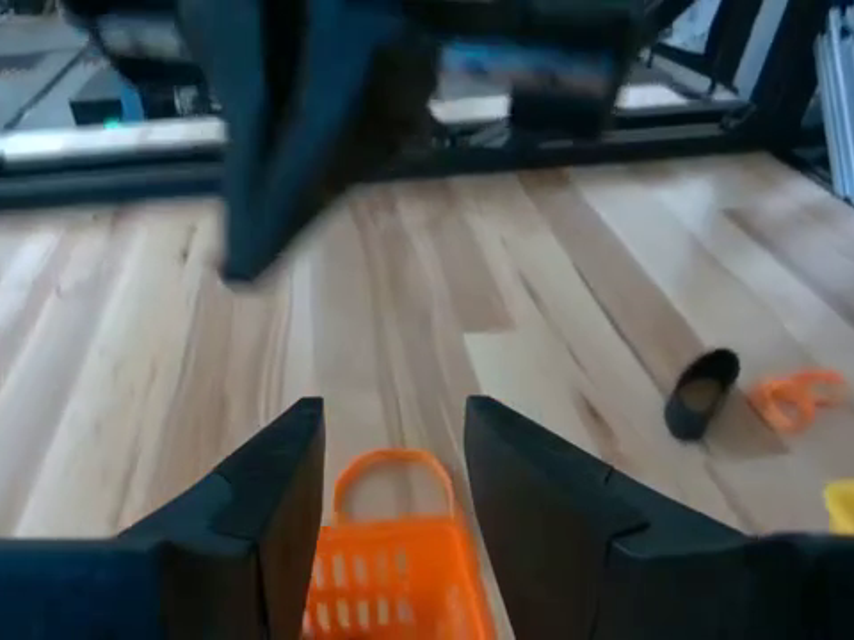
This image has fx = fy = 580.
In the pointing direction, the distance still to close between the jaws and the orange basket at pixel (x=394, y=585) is 57 millimetres.
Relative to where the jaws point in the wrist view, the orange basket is 95 millimetres down.
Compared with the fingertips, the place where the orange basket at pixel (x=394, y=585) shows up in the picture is lower.
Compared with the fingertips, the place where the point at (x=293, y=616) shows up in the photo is lower.
